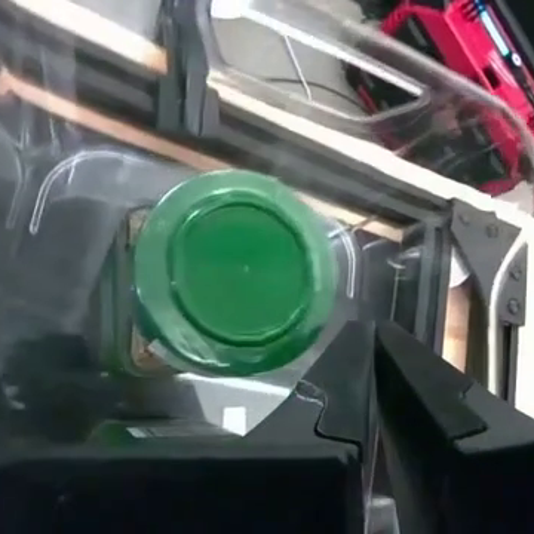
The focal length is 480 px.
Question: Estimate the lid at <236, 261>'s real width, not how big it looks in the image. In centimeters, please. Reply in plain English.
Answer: Side to side, the width of the lid at <236, 261> is about 4.4 centimeters.

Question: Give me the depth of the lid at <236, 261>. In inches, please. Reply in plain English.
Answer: Measured from the camera, the lid at <236, 261> is 4.1 inches away.

